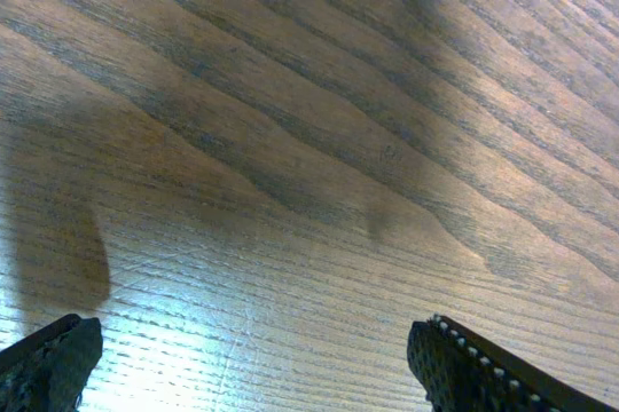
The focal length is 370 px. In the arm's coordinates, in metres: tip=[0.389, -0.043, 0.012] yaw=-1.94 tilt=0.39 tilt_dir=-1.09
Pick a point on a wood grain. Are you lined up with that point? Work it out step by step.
Wood grain: at (257, 177)
Going straight down, the gripper lands at: (237, 303)
Offset right in the image ≈ 0.005 m
Offset up in the image ≈ 0.039 m
Image right, in the arm's axes = (cos(yaw), sin(yaw)) = (cos(-1.94), sin(-1.94)) = (-0.361, -0.933)
Image up, in the arm's axes = (-sin(yaw), cos(yaw)) = (0.933, -0.361)
Move = offset right × image right + offset up × image up = 0.005 × (-0.361, -0.933) + 0.039 × (0.933, -0.361) = (0.035, -0.019) m
New position = tip + move = (0.389, -0.043) + (0.035, -0.019) = (0.424, -0.062) m
Distance to move = √(0.035² + (-0.019)²) = 0.040 m
Lined up (within 0.02 m)? 0.040 ≥ 0.02, so no
